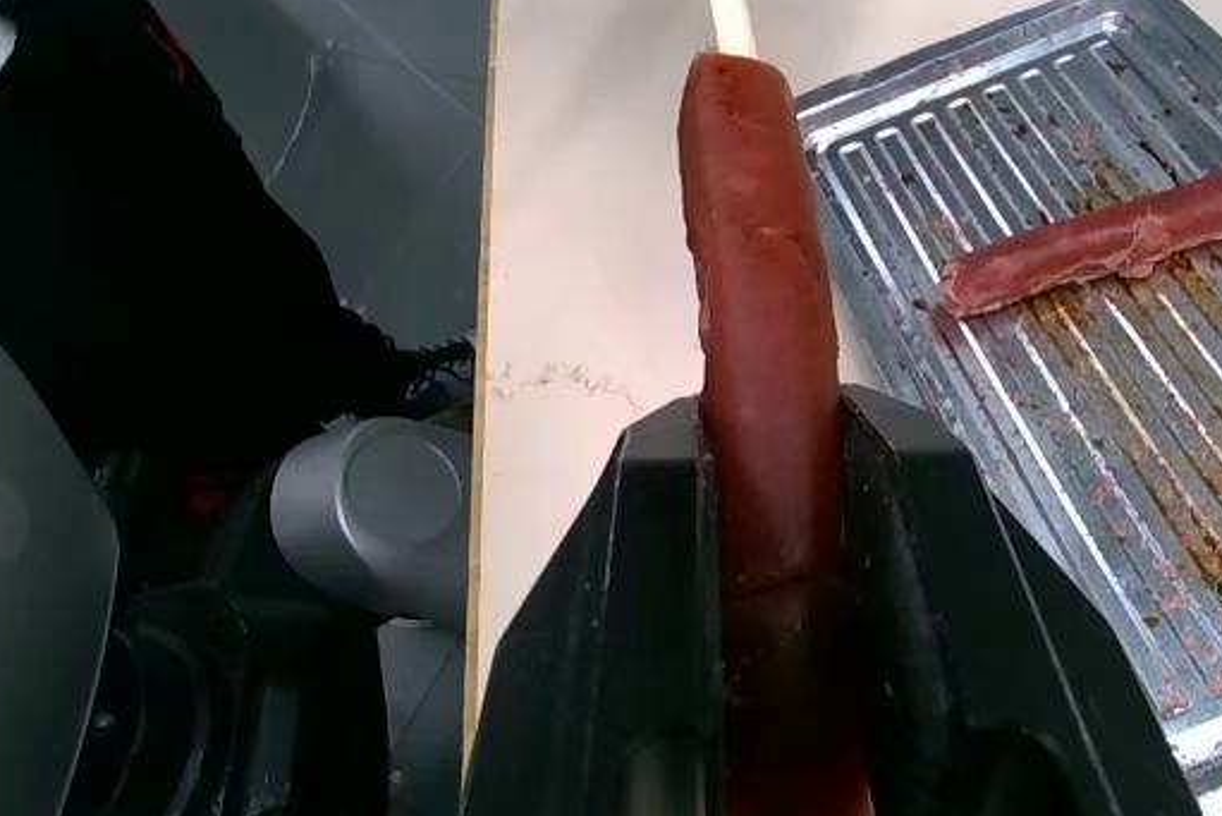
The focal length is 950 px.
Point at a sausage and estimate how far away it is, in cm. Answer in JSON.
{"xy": [1120, 240], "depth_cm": 24.2}
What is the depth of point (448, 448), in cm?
45.4
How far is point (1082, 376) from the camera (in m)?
0.244
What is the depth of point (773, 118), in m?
0.104
